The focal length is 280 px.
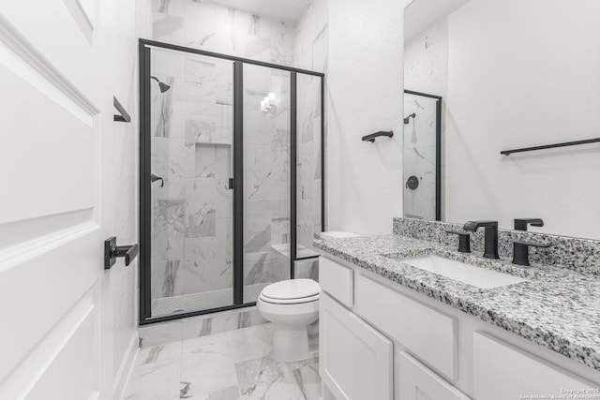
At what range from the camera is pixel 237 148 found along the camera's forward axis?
91.5 inches

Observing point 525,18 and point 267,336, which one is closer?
point 525,18

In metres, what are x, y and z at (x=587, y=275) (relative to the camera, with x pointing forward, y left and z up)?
(0.82, -0.83, -0.22)

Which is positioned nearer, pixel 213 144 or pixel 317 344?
pixel 317 344

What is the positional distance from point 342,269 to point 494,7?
1.22 meters

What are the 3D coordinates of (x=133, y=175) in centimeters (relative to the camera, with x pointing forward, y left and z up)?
(189, 111, 16)

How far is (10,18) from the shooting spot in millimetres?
322

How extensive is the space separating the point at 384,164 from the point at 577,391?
1383 millimetres

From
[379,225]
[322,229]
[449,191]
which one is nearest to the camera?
[449,191]

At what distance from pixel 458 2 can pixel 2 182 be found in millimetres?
1656

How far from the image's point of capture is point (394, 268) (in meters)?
0.91

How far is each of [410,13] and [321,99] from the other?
3.48 ft

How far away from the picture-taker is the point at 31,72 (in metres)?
0.38

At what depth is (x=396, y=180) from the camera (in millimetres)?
1658

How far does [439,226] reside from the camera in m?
1.34

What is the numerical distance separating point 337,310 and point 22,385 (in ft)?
3.38

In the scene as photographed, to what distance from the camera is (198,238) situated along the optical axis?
2568 millimetres

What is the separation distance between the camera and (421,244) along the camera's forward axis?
4.27 feet

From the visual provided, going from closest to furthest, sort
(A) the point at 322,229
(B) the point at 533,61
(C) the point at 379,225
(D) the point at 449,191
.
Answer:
(B) the point at 533,61, (D) the point at 449,191, (C) the point at 379,225, (A) the point at 322,229

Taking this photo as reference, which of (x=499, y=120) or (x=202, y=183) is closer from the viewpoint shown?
(x=499, y=120)

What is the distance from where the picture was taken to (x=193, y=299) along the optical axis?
256 cm

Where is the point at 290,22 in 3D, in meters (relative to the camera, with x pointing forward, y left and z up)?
(3.04, 0.11, 1.92)

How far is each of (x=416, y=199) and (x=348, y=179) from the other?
71 centimetres
